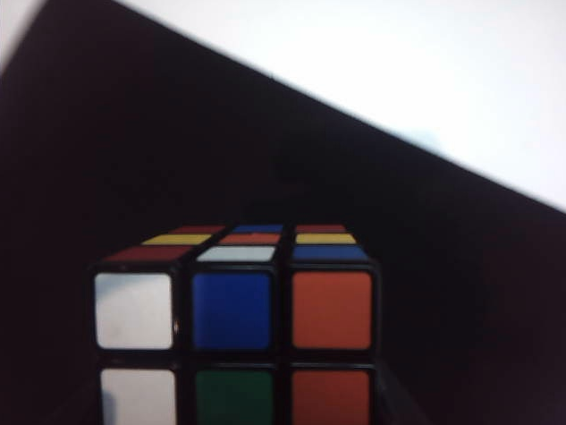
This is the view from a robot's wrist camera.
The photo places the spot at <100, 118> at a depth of 9.2 inches.
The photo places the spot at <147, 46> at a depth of 9.3 inches.
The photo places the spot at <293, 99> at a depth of 8.7 inches.
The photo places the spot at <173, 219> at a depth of 8.8 inches.
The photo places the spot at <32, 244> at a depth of 9.1 inches.
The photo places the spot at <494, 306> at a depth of 7.8 inches.
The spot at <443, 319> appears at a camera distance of 7.9 inches.
